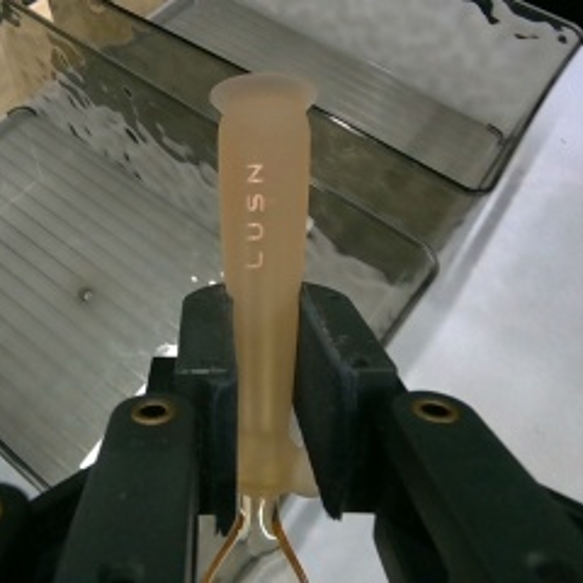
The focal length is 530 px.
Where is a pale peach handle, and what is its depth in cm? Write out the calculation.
Location: (263, 100)
Edges: (263, 74), (263, 494)
Span in pixels = 494 - 74 = 420 px
Actual span ≈ 6.9 cm
Distance from the camera = focal length · actual span / span in pixels = 530 · 6.9 / 420 = 8.7 cm
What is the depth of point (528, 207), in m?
0.321
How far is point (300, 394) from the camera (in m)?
0.089
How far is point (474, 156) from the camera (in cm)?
33.6
